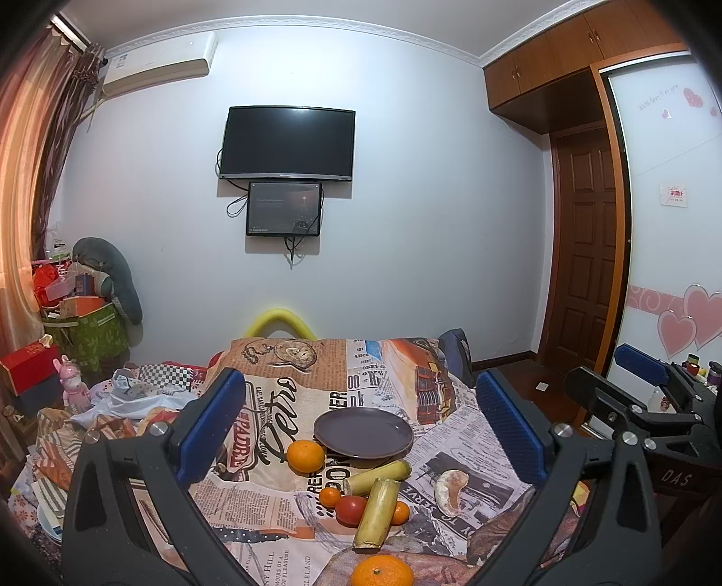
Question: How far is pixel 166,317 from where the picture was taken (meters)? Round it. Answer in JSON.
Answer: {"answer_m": 1.3}

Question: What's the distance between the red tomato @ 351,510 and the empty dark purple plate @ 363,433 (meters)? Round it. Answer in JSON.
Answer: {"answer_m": 0.2}

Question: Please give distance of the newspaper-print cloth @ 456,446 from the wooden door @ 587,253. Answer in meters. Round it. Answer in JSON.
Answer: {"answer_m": 2.0}

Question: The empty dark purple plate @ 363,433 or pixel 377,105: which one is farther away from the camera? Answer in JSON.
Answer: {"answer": "pixel 377,105"}

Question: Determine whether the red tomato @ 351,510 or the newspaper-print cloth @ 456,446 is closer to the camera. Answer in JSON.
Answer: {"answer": "red tomato"}

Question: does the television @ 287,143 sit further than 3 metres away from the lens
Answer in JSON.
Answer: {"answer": false}

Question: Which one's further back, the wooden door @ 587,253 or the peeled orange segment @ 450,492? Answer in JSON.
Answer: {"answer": "wooden door"}

